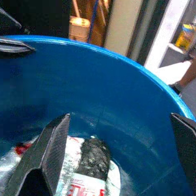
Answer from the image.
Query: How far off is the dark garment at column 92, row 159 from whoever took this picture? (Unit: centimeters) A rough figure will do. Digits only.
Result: 31
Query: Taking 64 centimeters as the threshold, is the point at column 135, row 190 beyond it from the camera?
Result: no
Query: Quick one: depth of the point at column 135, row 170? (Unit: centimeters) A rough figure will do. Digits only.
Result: 29
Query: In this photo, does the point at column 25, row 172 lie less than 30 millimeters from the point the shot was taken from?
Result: no
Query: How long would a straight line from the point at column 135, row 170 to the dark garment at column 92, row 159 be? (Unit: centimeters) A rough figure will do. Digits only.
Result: 8
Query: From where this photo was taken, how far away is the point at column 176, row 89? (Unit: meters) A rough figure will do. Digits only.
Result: 1.13
